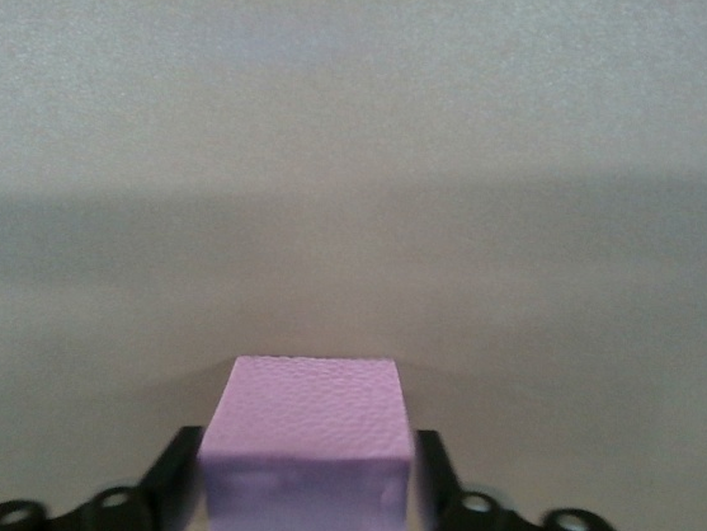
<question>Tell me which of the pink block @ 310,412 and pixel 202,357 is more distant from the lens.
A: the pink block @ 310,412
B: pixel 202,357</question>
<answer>B</answer>
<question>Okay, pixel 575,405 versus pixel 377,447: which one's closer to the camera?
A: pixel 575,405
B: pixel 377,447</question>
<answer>B</answer>
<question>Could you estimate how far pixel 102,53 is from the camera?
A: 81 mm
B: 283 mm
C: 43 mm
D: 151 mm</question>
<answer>D</answer>
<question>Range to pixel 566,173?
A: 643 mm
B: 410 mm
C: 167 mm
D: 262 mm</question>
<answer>C</answer>
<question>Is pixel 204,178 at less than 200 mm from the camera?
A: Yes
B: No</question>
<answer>A</answer>
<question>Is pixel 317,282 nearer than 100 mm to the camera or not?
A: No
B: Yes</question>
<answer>A</answer>
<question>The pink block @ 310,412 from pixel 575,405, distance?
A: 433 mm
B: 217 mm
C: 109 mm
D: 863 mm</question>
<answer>C</answer>
